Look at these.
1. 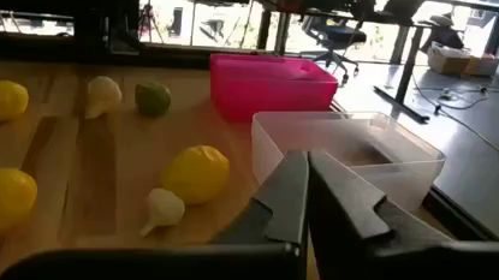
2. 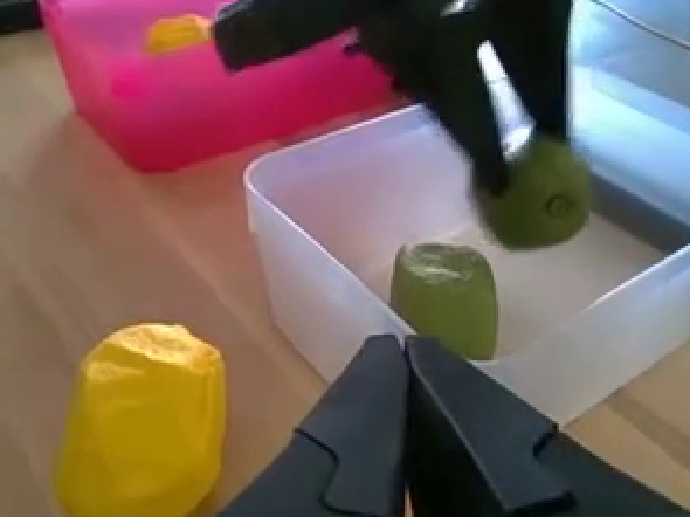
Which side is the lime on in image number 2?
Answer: Right
